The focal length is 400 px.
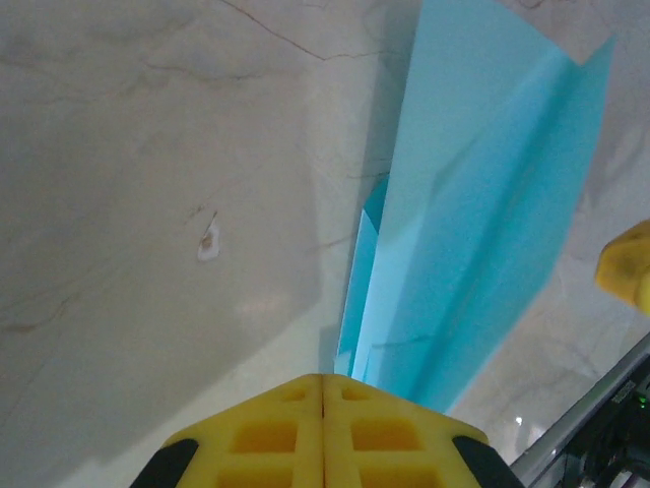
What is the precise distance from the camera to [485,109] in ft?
0.47

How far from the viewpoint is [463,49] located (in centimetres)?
12.8

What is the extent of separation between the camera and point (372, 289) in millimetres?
126

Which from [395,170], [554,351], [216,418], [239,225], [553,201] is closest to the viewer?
[216,418]

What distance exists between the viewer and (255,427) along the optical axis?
72 mm

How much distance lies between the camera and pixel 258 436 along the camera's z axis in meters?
0.07

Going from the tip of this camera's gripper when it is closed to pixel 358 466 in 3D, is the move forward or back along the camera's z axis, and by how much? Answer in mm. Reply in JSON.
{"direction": "back", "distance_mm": 35}

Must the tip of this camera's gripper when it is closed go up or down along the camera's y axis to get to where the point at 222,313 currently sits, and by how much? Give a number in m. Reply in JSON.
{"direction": "up", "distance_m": 0.018}

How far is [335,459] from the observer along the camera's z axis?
0.193ft

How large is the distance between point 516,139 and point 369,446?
135 millimetres

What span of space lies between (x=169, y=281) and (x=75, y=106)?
0.04 metres

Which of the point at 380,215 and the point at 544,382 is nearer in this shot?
the point at 380,215

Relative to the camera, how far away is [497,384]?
0.659ft

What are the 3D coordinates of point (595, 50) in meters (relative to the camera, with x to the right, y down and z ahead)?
(0.138, -0.097, 0.197)

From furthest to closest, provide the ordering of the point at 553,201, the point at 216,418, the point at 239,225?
the point at 553,201
the point at 239,225
the point at 216,418

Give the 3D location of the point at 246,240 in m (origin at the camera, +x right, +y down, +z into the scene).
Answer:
(-0.018, -0.001, 0.099)

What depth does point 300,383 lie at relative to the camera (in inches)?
3.31

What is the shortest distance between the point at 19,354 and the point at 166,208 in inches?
1.53

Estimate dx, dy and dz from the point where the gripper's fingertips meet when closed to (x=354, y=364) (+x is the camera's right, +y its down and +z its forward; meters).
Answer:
(0.011, 0.004, 0.037)

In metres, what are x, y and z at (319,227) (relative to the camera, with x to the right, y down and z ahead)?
(0.000, -0.005, 0.113)

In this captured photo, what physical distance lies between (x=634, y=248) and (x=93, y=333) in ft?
0.55

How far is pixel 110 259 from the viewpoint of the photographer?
8.1 centimetres

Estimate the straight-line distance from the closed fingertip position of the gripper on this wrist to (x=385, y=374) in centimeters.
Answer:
5.2

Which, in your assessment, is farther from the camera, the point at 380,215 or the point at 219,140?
the point at 380,215

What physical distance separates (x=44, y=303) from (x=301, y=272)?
6.0cm

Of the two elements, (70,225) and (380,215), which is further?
(380,215)
